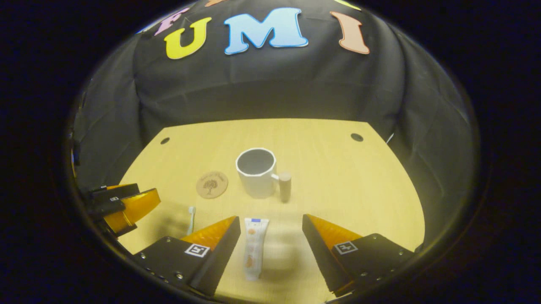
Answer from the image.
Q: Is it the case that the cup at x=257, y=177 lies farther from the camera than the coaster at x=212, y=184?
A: no
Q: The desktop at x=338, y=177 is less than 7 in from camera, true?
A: no
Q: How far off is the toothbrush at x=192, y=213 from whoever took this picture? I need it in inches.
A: 10.8 in
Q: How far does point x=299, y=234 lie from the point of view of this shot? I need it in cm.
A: 24.0 cm
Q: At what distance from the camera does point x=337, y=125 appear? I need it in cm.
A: 55.8 cm
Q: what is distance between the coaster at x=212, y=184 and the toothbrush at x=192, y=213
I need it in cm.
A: 11.2 cm
